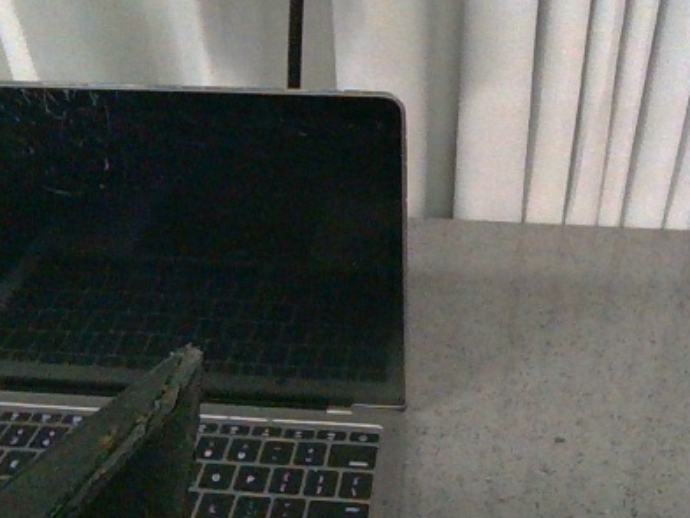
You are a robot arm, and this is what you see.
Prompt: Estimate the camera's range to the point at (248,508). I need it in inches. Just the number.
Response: 15.1

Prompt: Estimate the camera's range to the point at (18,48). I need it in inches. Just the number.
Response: 22.9

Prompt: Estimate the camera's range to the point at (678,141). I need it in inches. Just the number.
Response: 21.3

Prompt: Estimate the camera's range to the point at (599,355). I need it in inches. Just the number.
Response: 18.5

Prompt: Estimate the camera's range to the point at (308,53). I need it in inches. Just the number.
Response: 22.6

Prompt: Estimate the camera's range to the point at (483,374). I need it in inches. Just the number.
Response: 18.2

